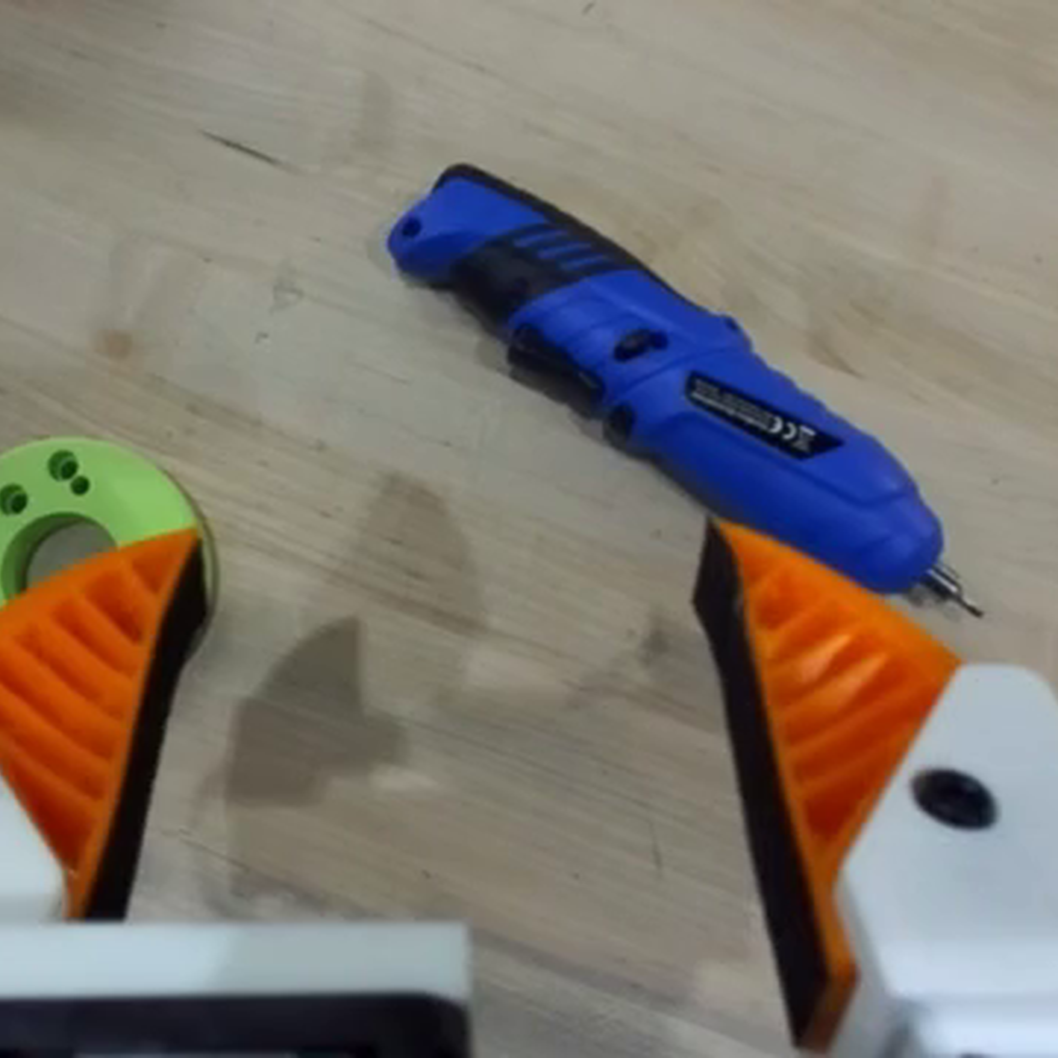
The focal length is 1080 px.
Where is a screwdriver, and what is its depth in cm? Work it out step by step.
Location: (668, 371)
Edges: (654, 465), (745, 335)
Size in the image = sqrt((745 - 654)**2 + (465 - 335)**2) = 159 px
True size ~ 4.4 cm
Depth = focal length * true size / size in the image = 1080 * 4.4 / 159 = 29.9 cm
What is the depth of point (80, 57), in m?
0.360
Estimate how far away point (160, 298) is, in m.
0.345
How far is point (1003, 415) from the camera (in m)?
0.338
